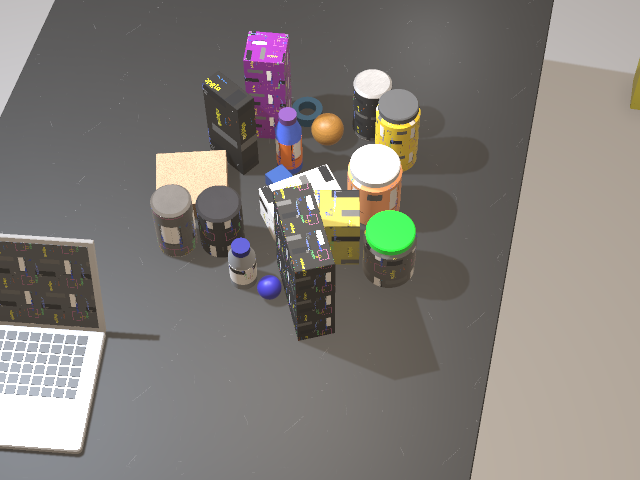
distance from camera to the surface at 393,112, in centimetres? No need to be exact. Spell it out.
Two hundred thirteen centimetres

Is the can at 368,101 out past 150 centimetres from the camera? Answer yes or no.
Yes

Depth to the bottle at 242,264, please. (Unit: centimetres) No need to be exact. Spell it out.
Two hundred six centimetres

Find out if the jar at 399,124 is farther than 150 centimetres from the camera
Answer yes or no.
Yes

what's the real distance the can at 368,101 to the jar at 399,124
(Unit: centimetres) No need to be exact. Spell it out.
Nine centimetres

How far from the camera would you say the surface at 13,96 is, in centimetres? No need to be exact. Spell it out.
Two hundred thirty-five centimetres

